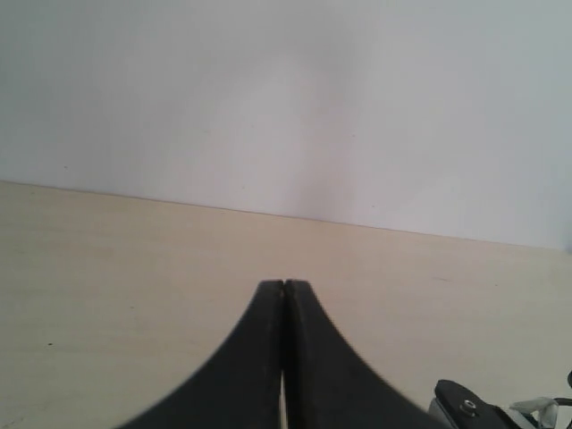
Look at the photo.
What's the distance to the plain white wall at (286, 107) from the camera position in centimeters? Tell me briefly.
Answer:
It's 64.9 cm away.
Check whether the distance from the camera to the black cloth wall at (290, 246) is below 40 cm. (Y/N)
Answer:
This photo doesn't show any black cloth wall.
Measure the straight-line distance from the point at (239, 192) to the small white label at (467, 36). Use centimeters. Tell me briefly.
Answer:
I don't see any small white label in this image.
